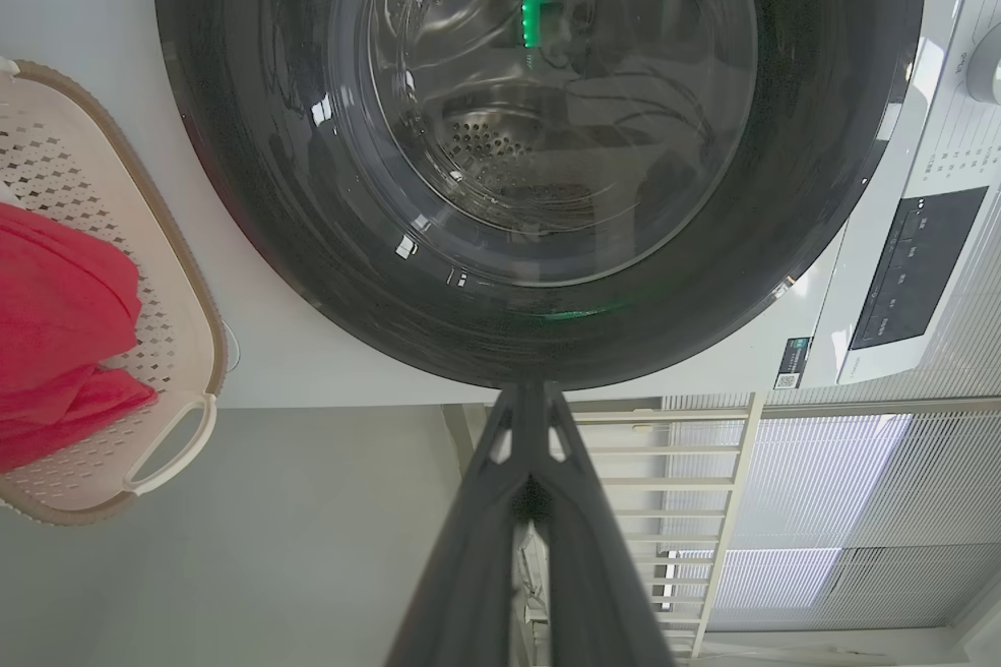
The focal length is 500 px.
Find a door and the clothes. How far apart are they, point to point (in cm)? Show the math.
Door: at (285, 226), depth ~ 39.9 cm
Clothes: at (0, 307), depth ~ 31.2 cm
Offset in the image plane ~ 17.1 cm
Depth offset = 39.9 - 31.2 = 8.7 cm
Total distance = sqrt(offset in the image plane**2 + depth offset**2) = sqrt(17.1**2 + 8.7**2) = 19.2 cm
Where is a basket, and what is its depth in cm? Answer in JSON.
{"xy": [194, 316], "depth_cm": 47.7}
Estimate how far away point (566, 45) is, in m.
0.393
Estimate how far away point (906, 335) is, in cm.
49.3
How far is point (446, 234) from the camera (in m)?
0.468
